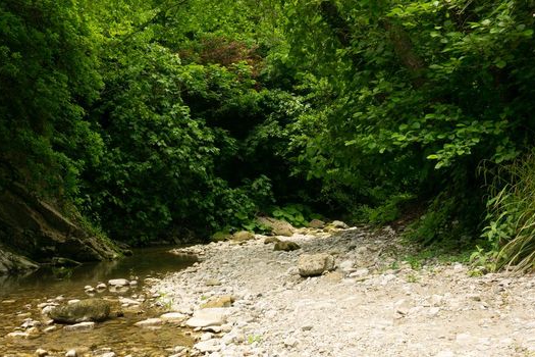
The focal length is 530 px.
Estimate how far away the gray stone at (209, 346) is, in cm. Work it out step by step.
Endpoints: (193, 348), (221, 344)
Real span ≈ 21.8 cm
Apparent span = √((221 − 193)² + (348 − 344)²) = 28 px
Depth = focal length × real span ÷ apparent span = 530 × 21.8 ÷ 28 = 412.6 cm
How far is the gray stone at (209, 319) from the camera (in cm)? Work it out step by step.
Endpoints: (185, 321), (227, 316)
Real span ≈ 40.5 cm
Apparent span = √((227 − 185)² + (321 − 316)²) = 42 px
Depth = focal length × real span ÷ apparent span = 530 × 40.5 ÷ 42 = 511.1 cm
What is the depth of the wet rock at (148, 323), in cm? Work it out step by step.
Endpoints: (134, 323), (163, 321)
Real span ≈ 28.3 cm
Apparent span = √((163 − 134)² + (323 − 321)²) = 29 px
Depth = focal length × real span ÷ apparent span = 530 × 28.3 ÷ 29 = 517.2 cm
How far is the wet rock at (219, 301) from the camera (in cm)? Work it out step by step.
Endpoints: (203, 304), (234, 299)
Real span ≈ 33.6 cm
Apparent span = √((234 − 203)² + (304 − 299)²) = 31 px
Depth = focal length × real span ÷ apparent span = 530 × 33.6 ÷ 31 = 574.5 cm
